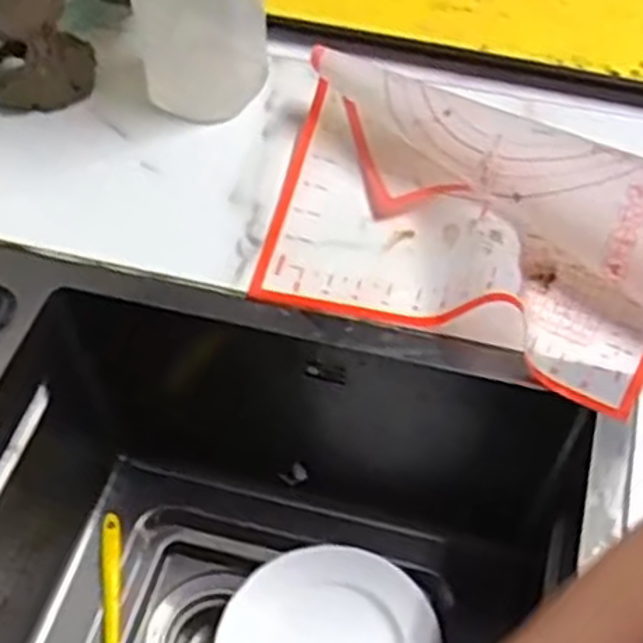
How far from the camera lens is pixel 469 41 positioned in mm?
762

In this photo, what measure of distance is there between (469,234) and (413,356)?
3.54 inches

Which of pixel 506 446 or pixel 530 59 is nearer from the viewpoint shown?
pixel 506 446

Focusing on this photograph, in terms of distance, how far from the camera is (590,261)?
1.968 feet

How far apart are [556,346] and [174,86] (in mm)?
351

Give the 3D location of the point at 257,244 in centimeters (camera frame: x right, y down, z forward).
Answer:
(-4.4, -5.3, 63.1)

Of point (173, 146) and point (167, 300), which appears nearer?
point (167, 300)

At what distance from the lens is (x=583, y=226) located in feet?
1.94

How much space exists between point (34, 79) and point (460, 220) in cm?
34.5

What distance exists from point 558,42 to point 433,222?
22.6 cm

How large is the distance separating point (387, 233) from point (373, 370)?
0.10 m

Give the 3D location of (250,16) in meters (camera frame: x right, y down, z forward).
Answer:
(-0.054, -0.229, 0.697)

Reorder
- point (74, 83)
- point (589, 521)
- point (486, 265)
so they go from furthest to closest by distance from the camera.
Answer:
point (74, 83) > point (486, 265) > point (589, 521)

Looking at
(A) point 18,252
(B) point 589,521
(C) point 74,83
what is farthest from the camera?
(C) point 74,83

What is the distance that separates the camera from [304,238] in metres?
0.64

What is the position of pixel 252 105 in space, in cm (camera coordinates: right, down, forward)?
(-5.3, -16.7, 71.8)

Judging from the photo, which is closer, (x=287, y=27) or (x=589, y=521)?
(x=589, y=521)

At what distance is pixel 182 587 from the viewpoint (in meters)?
0.72

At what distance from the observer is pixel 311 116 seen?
68.3 cm

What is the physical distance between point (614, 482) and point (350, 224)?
9.71 inches

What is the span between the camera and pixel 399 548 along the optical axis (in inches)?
28.17

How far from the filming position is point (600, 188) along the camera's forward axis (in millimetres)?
588

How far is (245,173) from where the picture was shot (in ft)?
2.20
